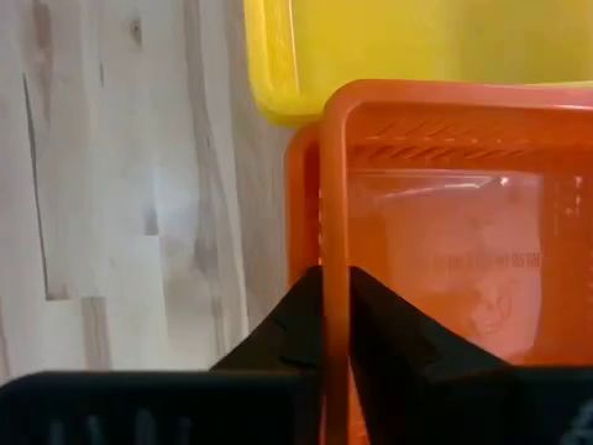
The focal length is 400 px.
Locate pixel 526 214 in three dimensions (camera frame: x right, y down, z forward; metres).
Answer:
(0.099, -0.003, 0.172)

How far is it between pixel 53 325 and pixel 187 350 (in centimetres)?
10.2

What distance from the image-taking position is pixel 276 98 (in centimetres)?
12.0

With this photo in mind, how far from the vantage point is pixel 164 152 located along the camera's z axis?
1.014ft

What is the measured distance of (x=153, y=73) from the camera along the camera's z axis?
30.6 centimetres

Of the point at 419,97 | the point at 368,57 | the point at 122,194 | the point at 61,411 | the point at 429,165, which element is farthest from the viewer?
the point at 122,194

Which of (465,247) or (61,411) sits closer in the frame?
(61,411)

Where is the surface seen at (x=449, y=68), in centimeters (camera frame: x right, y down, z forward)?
(10.8, -10.9, 28.3)

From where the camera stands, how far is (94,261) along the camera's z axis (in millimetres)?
309

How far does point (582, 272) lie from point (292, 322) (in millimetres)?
164

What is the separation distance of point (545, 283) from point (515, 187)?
45 mm

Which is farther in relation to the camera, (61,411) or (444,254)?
(444,254)

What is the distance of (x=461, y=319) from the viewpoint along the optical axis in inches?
6.69

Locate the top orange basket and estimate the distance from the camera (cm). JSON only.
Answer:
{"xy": [468, 247], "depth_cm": 16.9}

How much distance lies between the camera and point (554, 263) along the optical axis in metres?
0.175

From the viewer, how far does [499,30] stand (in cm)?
28.7

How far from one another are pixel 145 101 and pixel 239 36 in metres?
0.087

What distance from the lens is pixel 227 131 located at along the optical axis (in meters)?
0.312
